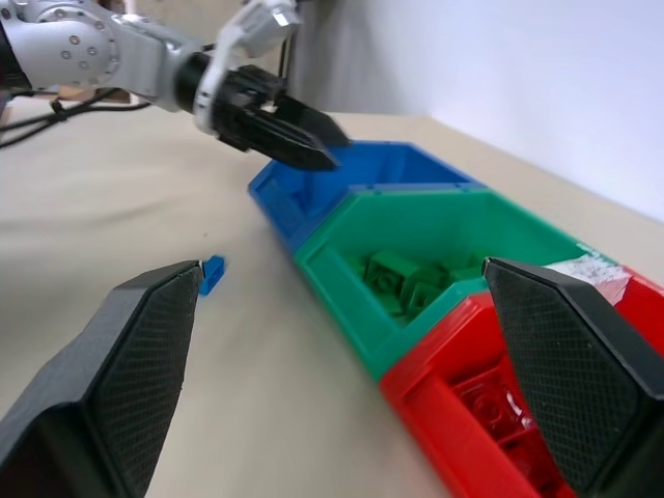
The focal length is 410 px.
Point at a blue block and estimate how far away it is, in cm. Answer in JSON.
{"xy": [215, 265], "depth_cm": 29.6}
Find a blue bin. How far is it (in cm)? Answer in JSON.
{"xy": [288, 201], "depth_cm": 33.1}
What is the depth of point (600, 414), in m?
0.063
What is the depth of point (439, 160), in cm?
39.2
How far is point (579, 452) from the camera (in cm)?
6.7
